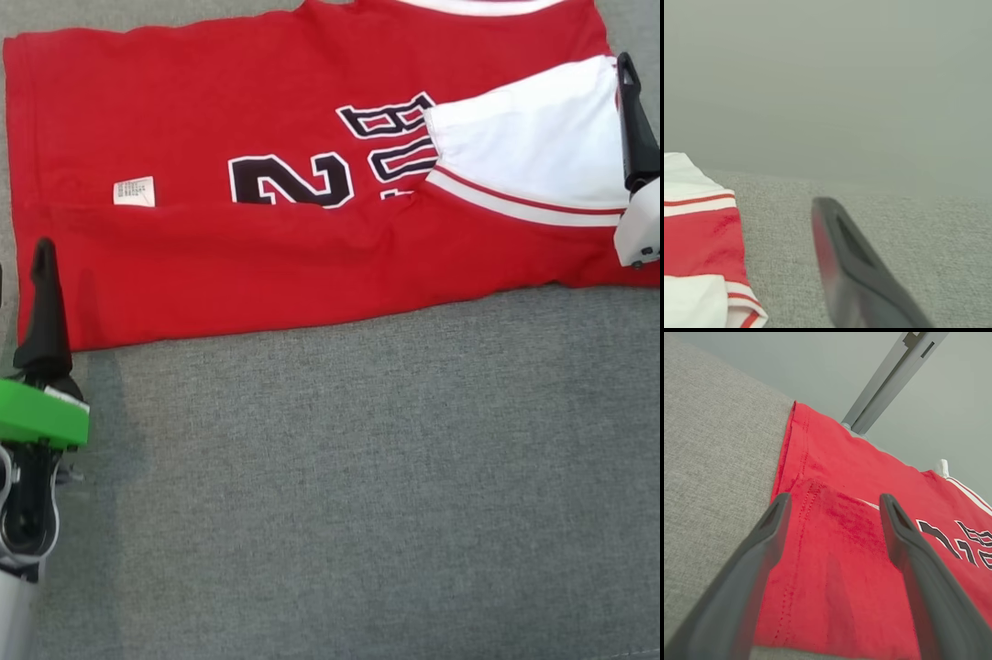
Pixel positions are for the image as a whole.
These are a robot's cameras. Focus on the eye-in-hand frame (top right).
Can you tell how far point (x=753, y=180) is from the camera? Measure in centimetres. Depth: 29.2 cm.
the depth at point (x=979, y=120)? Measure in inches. 25.0 in from the camera.
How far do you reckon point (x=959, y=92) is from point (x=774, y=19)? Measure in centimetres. That's roughly 25.3 cm.
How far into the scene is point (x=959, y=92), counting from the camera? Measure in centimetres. Roughly 60.1 cm.
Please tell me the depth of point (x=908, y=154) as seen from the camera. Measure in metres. About 0.651 m from the camera.
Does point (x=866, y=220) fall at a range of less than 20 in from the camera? Yes.
